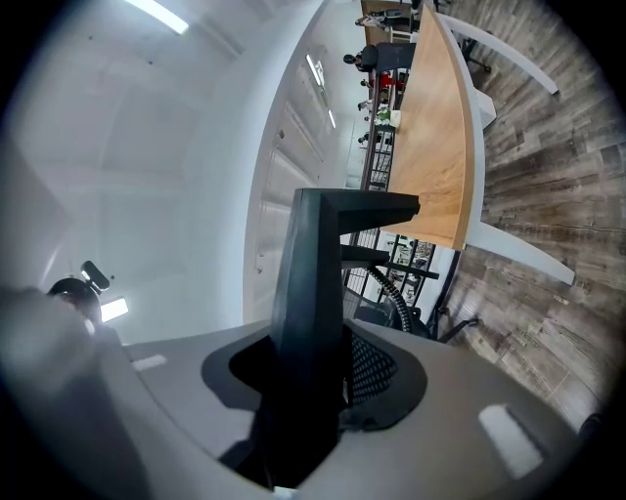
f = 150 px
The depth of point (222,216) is 5.8 feet.
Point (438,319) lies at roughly 3.4 feet from the camera.
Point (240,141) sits 5.1 feet from the camera.
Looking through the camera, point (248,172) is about 5.3 feet away.
